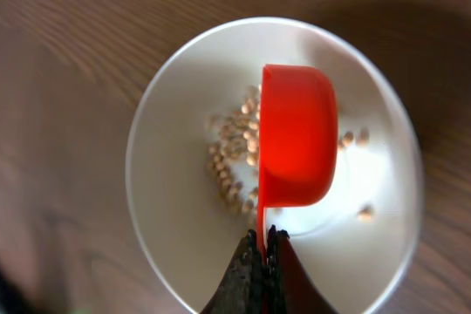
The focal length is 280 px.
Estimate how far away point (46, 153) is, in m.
0.405
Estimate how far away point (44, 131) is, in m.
0.403
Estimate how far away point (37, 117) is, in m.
0.409
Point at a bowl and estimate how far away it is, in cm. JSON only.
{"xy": [355, 251], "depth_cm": 16.6}
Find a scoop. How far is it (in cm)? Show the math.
Location: (298, 134)
Endpoints: (259, 160), (335, 162)
Span in pixels = √((335 − 259)² + (162 − 160)²) = 76 px
Real span ≈ 2.8 cm
Depth = focal length × real span ÷ span in pixels = 280 × 2.8 ÷ 76 = 10.3 cm
